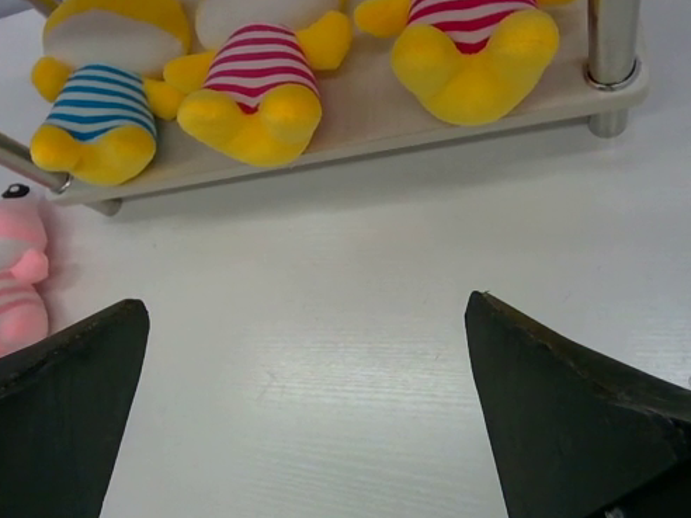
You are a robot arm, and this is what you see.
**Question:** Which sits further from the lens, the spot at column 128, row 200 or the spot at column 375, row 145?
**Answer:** the spot at column 128, row 200

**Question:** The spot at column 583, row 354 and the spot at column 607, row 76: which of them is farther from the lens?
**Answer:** the spot at column 607, row 76

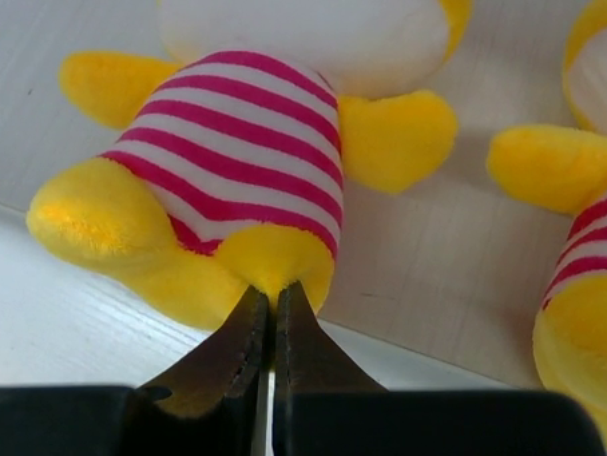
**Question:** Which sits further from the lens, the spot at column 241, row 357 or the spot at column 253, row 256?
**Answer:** the spot at column 253, row 256

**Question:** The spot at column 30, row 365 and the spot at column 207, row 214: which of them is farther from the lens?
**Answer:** the spot at column 30, row 365

